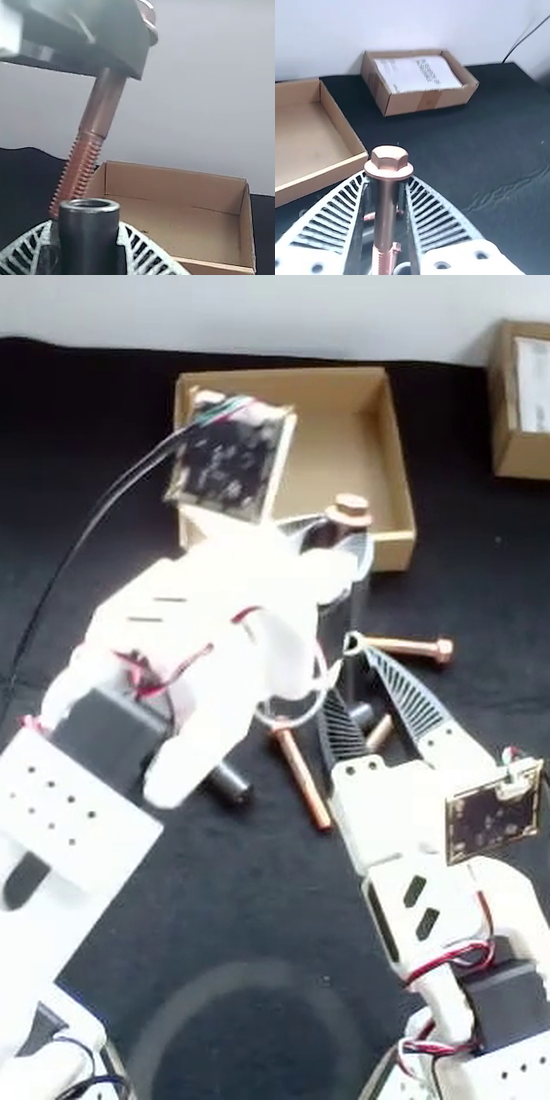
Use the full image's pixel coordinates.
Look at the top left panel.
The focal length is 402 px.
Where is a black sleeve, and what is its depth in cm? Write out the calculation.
Pixel: (86, 268)
Edge pixels: (60, 261), (117, 261)
Size in the image = 117 - 60 = 57 px
Physical size ≈ 1.7 cm
Depth = focal length * physical size / size in the image = 402 * 1.7 / 57 = 12.0 cm
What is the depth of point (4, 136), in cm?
56.7
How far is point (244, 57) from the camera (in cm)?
41.9
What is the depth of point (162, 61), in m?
0.45
